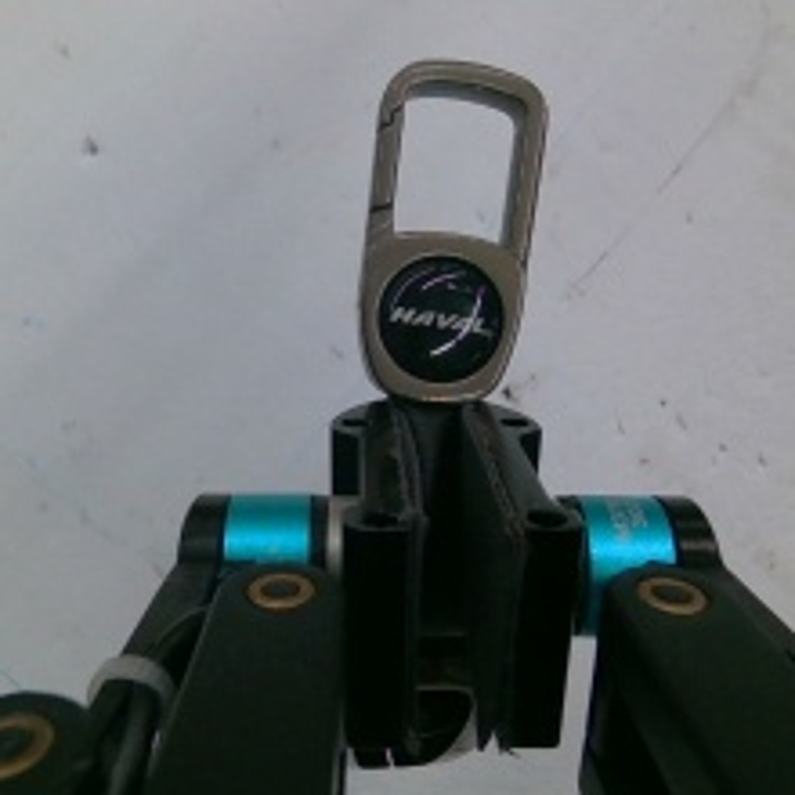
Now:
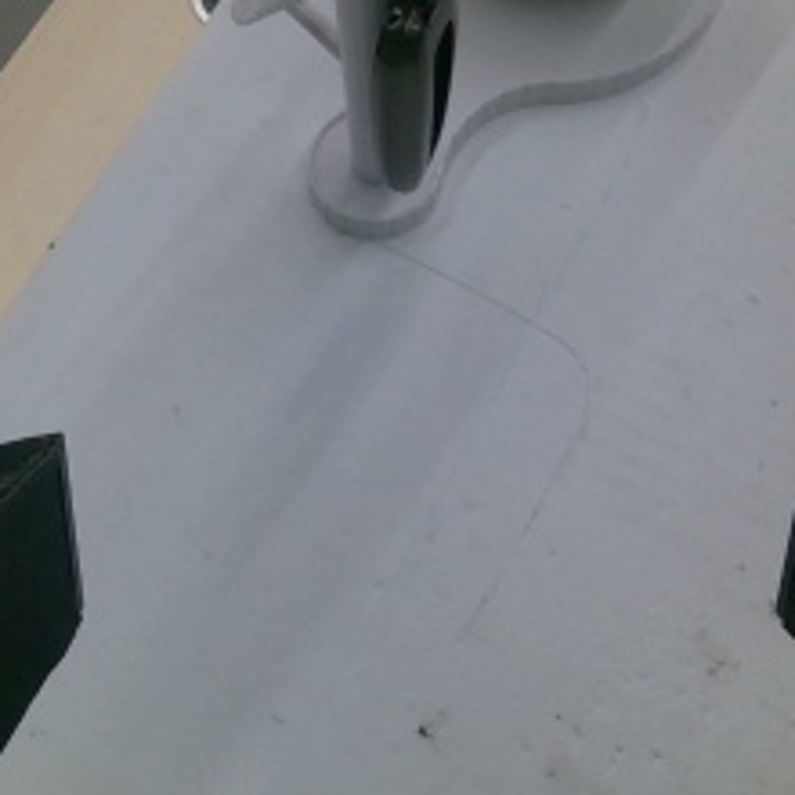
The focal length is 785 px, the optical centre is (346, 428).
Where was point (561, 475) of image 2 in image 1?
[716, 131]
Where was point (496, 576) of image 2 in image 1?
[621, 232]
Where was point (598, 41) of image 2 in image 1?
out of view
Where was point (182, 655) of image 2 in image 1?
[229, 259]
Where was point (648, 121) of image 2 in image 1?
out of view
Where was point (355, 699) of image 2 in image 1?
hidden
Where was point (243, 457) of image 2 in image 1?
[337, 33]
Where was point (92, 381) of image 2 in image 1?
out of view
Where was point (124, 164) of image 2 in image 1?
out of view
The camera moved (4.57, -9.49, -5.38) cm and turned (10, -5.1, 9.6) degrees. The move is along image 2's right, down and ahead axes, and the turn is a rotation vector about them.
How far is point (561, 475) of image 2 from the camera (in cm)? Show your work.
Match in image 1: (716, 131)
Lens distortion: small
Corrected for the turn = (716, 131) rotated by (-10, 5.1, -9.6) degrees = (737, 208)
Shift in y = 208 - 475 = -267 px
Pixels from centre = 208 - 428 = -220 px
Depth = (focal length * move down - pixels from centre * move ahead) / shift = (785 * (-9.49) - (-220) * (-5.38)) / (-267) = (-7449.65 - 1183.6) / (-267) = -8633.25 / (-267) = 32.3 cm
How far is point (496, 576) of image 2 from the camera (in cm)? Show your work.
Match in image 1: (621, 232)
Lens distortion: small
Corrected for the turn = (621, 232) rotated by (-10, 5.1, -9.6) degrees = (666, 320)
Shift in y = 320 - 576 = -256 px
Pixels from centre = 320 - 428 = -108 px
Depth = (focal length * move down - pixels from centre * move ahead) / shift = (785 * (-9.49) - (-108) * (-5.38)) / (-256) = (-7449.65 - 581.04) / (-256) = -8030.69 / (-256) = 31.4 cm
